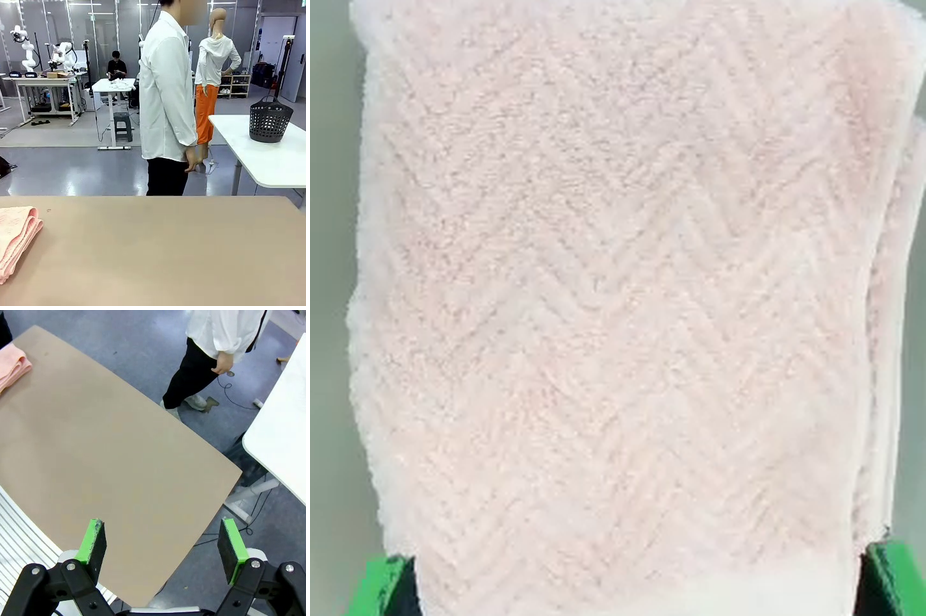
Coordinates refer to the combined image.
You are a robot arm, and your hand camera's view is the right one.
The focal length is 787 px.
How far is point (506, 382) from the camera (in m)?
0.248
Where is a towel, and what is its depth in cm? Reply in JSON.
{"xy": [633, 304], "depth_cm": 24.9}
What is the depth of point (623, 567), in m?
0.273
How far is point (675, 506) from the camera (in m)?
0.271
